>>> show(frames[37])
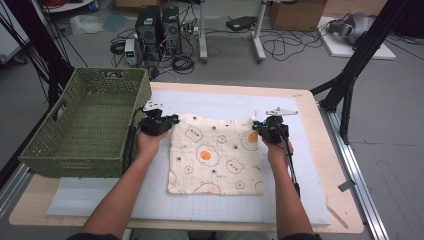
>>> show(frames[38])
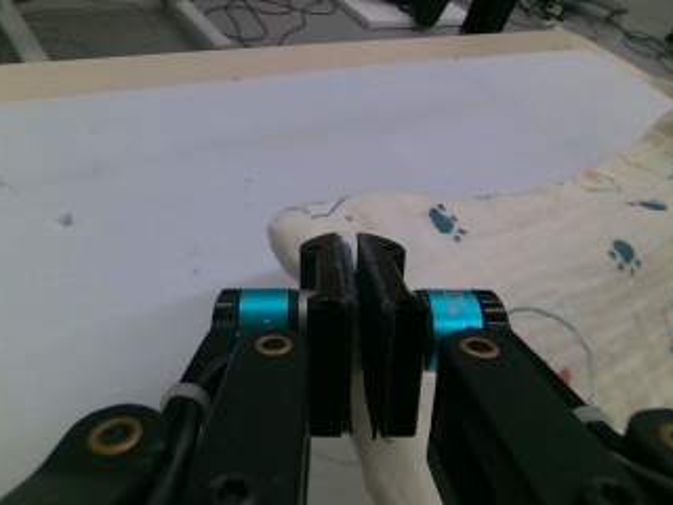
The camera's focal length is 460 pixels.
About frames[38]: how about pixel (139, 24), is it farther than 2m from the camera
No.

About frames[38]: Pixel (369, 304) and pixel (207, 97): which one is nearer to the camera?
Pixel (369, 304).

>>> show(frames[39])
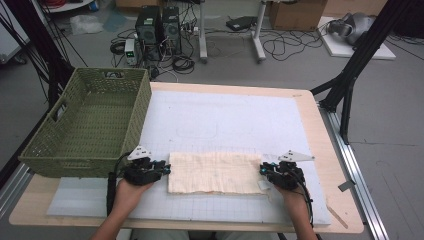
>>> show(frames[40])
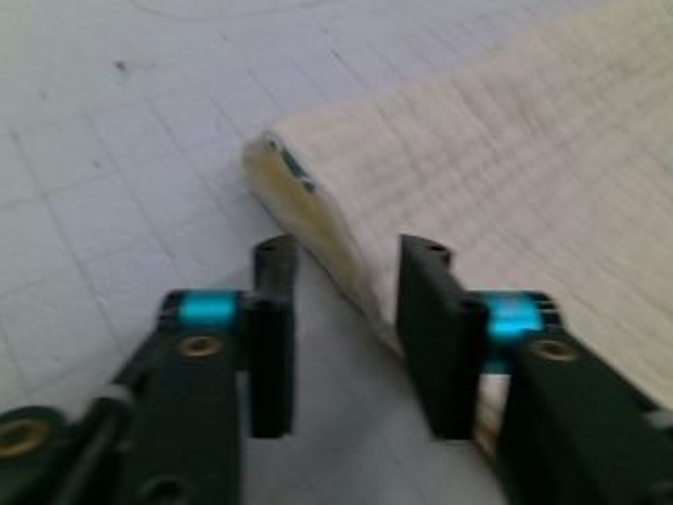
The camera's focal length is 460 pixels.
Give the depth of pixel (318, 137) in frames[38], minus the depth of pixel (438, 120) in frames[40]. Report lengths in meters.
0.094m.

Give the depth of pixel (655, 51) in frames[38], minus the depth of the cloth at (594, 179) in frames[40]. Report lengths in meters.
2.618m.

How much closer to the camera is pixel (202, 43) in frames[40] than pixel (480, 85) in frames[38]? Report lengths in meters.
0.209m.

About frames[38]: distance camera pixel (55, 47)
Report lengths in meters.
Roughly 1.385m.

